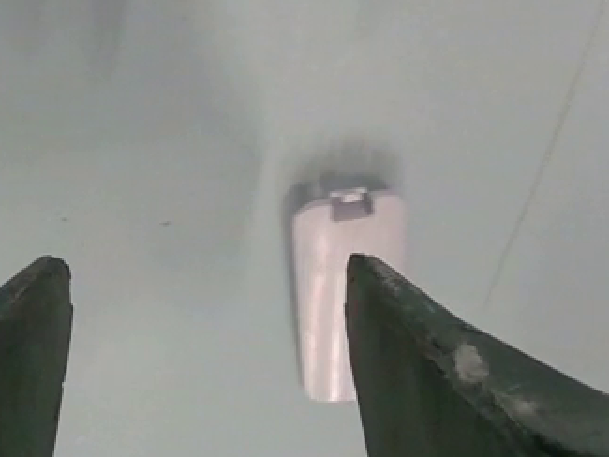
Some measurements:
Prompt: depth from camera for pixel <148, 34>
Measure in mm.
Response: 172

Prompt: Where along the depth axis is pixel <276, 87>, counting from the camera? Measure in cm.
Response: 18.3

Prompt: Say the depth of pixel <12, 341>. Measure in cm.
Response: 10.1

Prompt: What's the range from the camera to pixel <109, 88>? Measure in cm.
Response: 17.5

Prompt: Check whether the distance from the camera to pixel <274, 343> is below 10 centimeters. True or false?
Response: false

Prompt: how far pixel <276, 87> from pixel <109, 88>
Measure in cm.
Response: 3.8

